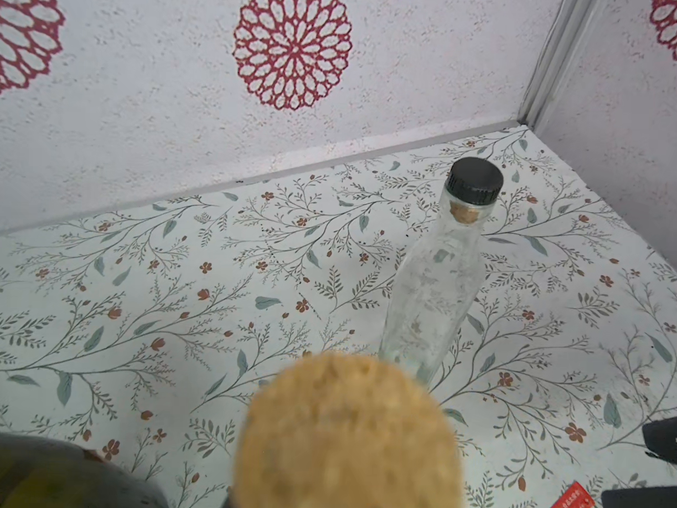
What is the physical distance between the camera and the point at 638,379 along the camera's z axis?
1.367ft

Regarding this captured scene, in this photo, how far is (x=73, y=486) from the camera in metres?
0.215

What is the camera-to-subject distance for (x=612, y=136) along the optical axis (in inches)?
22.97

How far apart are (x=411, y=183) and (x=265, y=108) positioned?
0.826ft

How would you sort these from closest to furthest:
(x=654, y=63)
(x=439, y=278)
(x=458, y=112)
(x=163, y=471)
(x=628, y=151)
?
(x=439, y=278) → (x=163, y=471) → (x=654, y=63) → (x=628, y=151) → (x=458, y=112)

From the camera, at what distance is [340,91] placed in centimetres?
58.6

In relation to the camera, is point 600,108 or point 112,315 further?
point 600,108

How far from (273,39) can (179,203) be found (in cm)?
25.9

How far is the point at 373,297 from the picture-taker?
472 millimetres

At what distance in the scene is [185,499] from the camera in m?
0.345

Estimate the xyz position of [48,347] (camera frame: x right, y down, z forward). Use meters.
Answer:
(-0.331, 0.099, 0.428)

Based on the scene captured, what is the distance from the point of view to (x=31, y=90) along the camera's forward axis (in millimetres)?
443

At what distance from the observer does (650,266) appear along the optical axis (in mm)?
512

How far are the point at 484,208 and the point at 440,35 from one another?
0.472 m

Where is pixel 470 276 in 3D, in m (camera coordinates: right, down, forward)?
(0.094, 0.015, 0.266)

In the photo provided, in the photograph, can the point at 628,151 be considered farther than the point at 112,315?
Yes

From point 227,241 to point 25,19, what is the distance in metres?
0.312
